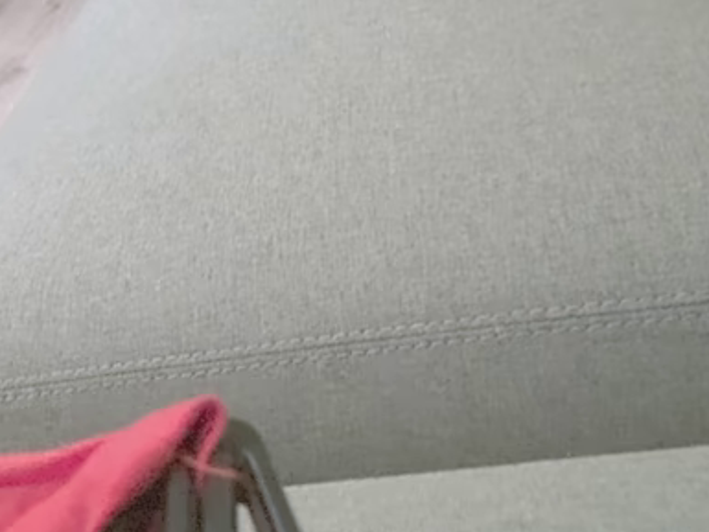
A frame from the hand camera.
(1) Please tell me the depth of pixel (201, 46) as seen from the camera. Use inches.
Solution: About 24.1 in
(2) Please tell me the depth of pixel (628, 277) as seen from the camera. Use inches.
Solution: About 15.1 in
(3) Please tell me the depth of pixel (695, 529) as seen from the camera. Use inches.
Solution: About 9.8 in
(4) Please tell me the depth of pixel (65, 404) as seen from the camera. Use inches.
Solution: About 16.0 in
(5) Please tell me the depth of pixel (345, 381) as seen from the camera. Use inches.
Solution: About 15.3 in
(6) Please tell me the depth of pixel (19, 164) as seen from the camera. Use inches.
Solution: About 21.6 in
